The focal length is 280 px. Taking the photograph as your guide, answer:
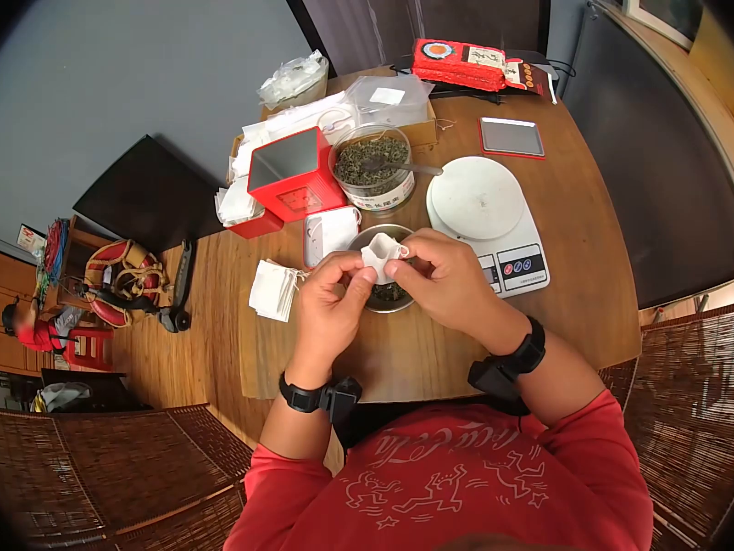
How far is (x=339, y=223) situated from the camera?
0.454 meters

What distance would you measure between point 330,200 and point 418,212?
0.464 ft

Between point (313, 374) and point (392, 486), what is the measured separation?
17.7cm

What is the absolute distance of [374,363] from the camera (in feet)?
1.290

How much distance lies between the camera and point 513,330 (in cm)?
26.1

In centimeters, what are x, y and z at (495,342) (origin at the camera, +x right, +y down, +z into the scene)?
(13.3, 6.9, 26.4)

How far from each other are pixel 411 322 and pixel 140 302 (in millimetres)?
1454

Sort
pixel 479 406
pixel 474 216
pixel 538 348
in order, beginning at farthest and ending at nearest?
pixel 479 406, pixel 474 216, pixel 538 348

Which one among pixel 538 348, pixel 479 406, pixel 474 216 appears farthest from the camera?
pixel 479 406

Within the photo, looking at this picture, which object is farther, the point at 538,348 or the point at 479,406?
the point at 479,406

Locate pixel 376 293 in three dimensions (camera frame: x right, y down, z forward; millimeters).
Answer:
(14, 27, 411)

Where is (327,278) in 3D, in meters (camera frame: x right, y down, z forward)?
(-0.041, 0.003, 0.289)

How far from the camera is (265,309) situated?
16.94 inches

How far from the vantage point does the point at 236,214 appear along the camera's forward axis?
401 mm

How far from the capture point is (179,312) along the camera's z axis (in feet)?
4.160

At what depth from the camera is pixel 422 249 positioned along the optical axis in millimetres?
278

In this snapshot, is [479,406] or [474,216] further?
[479,406]

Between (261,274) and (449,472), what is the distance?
0.394 m

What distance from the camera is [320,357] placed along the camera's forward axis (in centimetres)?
29.6

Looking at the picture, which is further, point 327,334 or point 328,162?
point 328,162

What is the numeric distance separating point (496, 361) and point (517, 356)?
0.96 inches

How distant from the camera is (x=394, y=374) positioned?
383mm

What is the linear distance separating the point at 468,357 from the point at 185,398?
1.599 m
